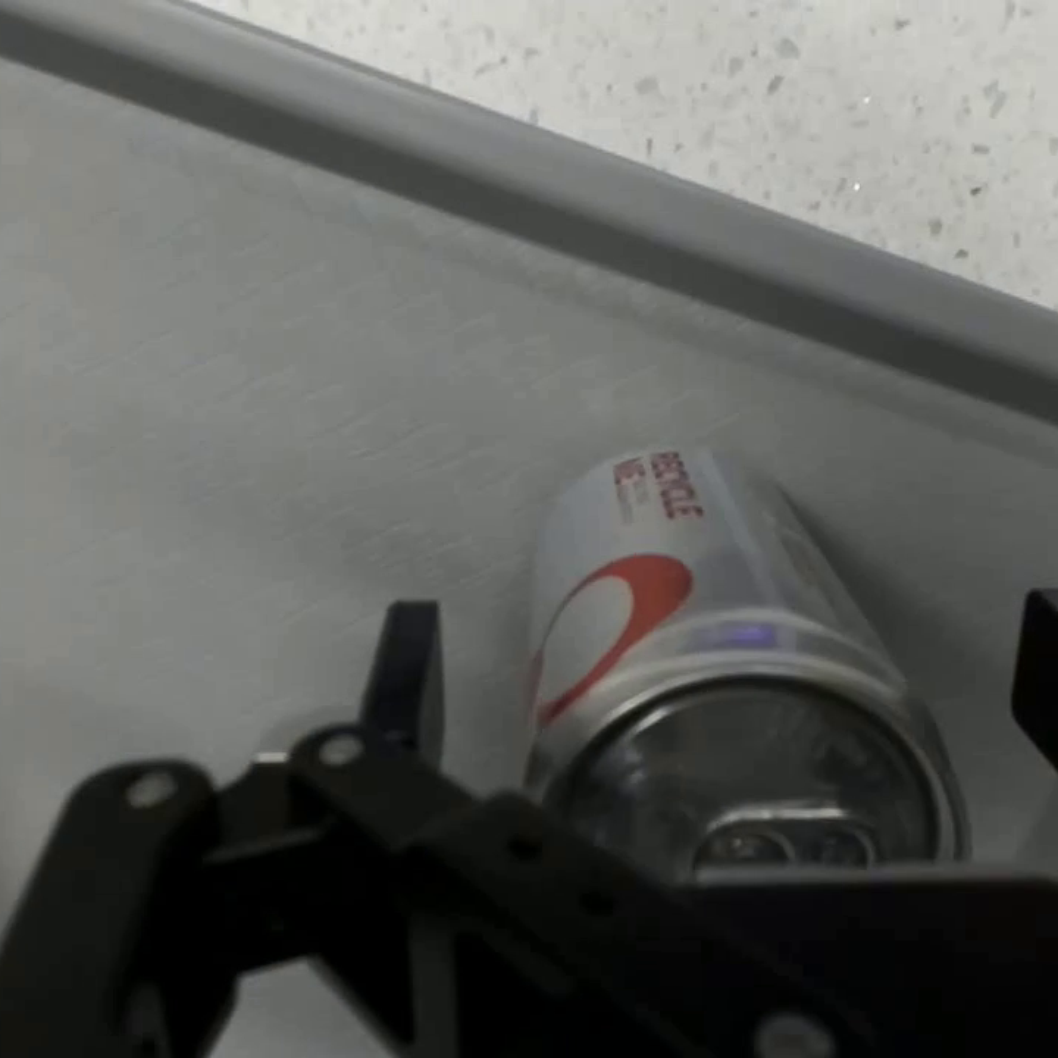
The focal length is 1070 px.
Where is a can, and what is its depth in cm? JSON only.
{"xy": [736, 747], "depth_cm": 12.9}
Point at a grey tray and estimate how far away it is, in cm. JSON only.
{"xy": [169, 350], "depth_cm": 21.9}
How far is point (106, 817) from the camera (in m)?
0.102
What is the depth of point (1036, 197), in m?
0.210
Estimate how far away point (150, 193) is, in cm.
21.0
